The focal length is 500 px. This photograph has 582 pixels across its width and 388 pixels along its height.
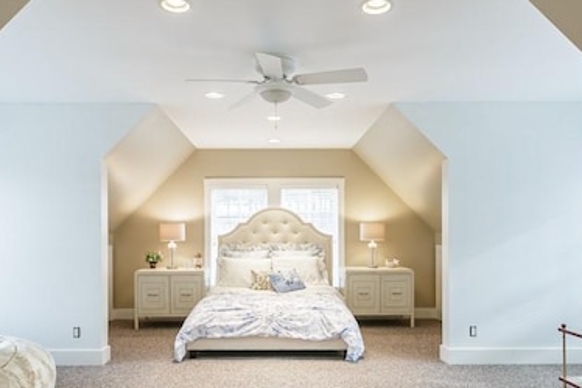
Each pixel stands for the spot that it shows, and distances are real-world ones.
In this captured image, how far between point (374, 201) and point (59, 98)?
431cm

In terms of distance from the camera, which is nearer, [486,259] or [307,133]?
[486,259]

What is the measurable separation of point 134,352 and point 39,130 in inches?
92.2

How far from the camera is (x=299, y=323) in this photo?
4736 mm

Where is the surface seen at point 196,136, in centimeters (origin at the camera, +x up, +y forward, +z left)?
(69, 614, 115)

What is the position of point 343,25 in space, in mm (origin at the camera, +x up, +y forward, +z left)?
(949, 2940, -294)

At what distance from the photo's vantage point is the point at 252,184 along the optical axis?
7.09 meters

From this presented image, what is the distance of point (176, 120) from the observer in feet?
17.3

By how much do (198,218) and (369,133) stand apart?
2722mm

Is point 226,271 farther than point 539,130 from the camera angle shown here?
Yes

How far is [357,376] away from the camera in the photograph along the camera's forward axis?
416cm

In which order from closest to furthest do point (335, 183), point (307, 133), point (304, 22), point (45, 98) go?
point (304, 22) < point (45, 98) < point (307, 133) < point (335, 183)

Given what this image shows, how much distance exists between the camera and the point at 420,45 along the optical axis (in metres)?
3.27

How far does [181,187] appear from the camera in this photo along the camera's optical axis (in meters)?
7.04

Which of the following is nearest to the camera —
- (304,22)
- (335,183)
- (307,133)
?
(304,22)

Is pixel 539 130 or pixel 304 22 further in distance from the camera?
pixel 539 130

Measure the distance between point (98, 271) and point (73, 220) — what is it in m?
0.52

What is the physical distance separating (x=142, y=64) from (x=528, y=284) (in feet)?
12.5

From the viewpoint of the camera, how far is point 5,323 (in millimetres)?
4422

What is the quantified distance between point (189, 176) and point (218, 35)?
419 cm

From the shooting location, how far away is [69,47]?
3.24m

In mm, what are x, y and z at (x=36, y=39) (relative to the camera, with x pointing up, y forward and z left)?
(935, 3109, 1562)

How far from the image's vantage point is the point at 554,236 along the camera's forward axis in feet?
15.3
